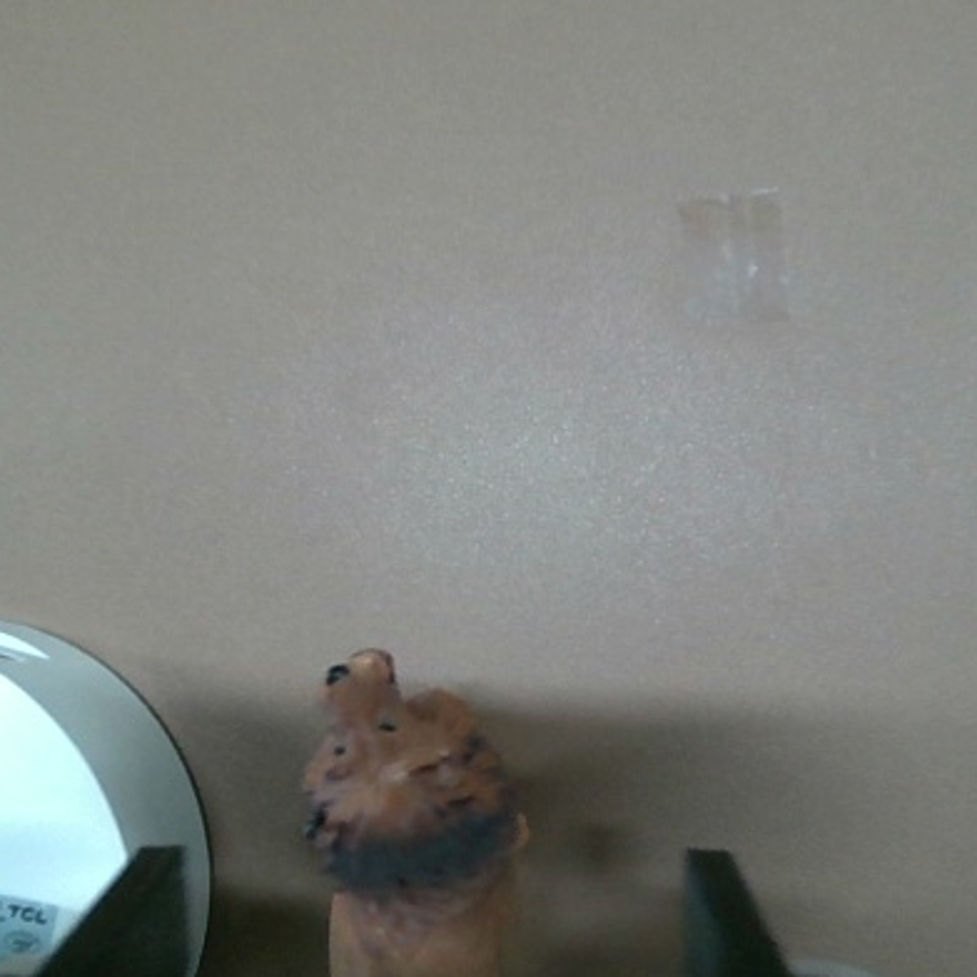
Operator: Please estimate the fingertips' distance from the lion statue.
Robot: 2.1cm.
